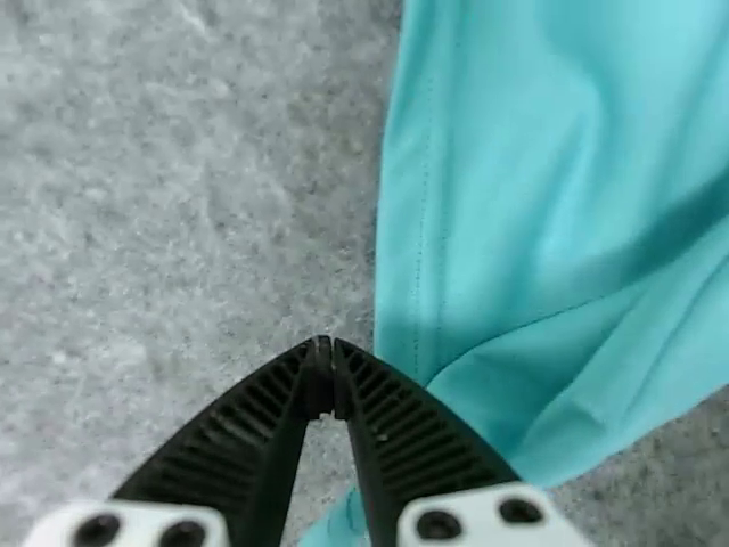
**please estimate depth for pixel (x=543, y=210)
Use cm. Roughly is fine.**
Roughly 14 centimetres

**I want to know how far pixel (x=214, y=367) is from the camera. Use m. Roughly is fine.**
Roughly 0.16 metres

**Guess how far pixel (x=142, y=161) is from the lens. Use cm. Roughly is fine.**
Roughly 14 centimetres

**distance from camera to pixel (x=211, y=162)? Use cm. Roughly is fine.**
Roughly 14 centimetres

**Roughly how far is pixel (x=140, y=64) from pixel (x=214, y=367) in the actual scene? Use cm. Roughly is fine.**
Roughly 9 centimetres

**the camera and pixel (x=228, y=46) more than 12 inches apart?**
No

